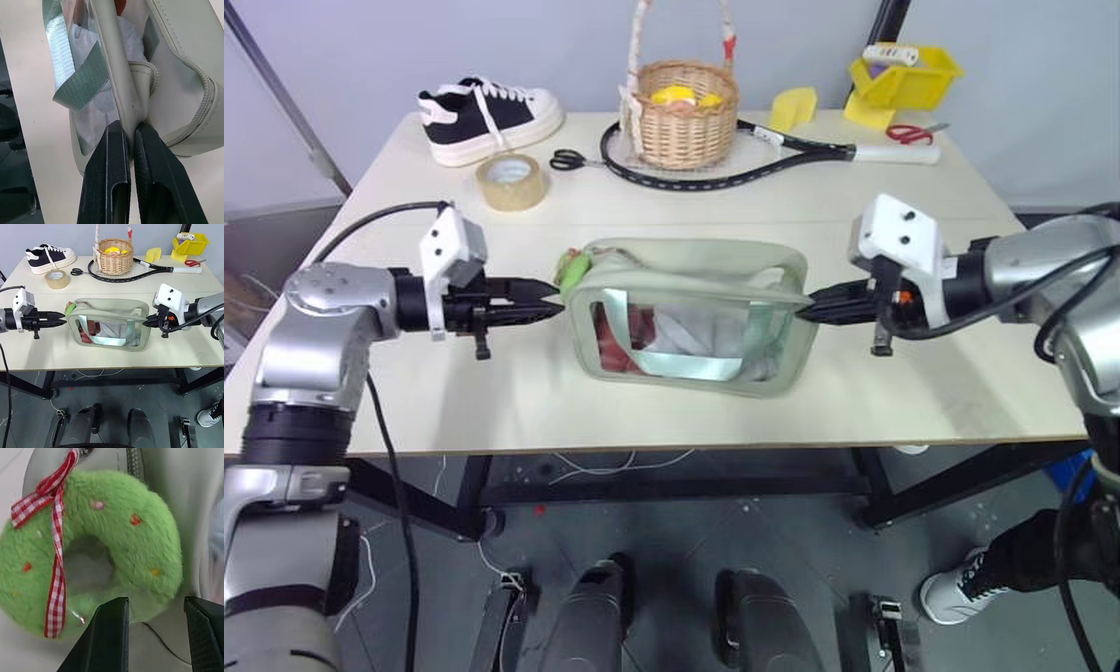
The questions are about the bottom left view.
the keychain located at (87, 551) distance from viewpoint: 0.11 meters
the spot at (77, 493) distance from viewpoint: 0.10 meters
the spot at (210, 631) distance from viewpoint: 0.07 meters
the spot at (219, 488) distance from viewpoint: 0.10 meters
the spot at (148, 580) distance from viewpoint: 0.10 meters
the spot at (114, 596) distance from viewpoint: 0.11 meters
